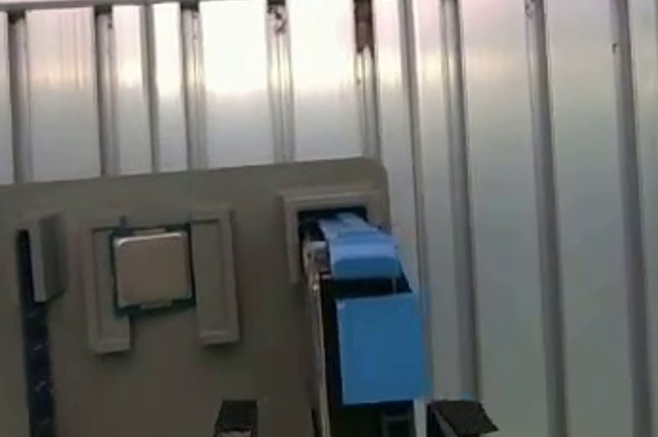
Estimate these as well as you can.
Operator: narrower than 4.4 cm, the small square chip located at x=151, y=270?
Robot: Yes
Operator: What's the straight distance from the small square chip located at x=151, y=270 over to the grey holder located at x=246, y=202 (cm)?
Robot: 5.1 cm
